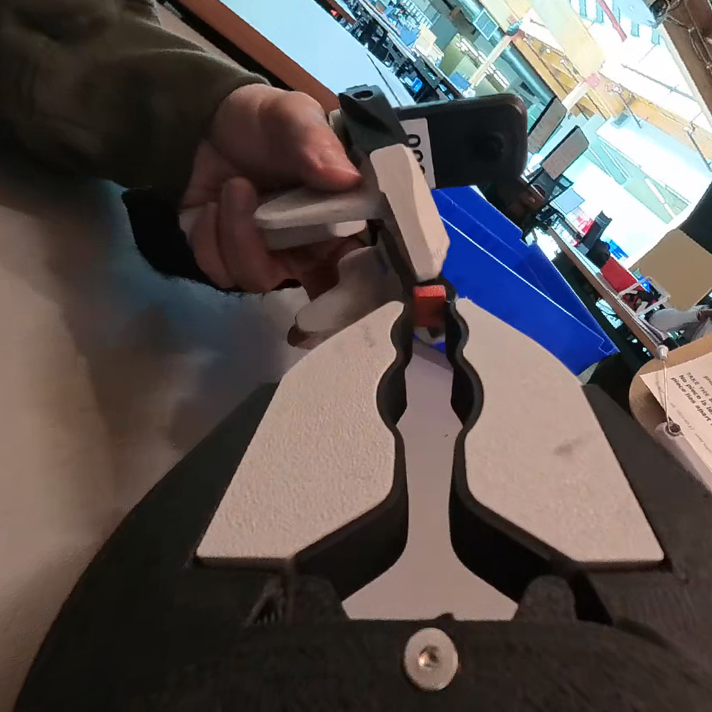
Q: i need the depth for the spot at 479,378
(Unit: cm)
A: approx. 9.4 cm
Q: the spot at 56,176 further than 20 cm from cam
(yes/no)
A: yes
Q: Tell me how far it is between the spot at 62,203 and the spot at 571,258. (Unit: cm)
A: approx. 214.1 cm
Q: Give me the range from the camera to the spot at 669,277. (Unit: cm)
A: approx. 173.1 cm
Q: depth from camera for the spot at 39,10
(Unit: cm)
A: approx. 19.6 cm
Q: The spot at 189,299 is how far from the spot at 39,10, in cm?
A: approx. 12.8 cm
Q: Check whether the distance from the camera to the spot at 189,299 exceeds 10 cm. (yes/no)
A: yes
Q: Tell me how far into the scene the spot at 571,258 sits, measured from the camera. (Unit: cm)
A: approx. 200.9 cm
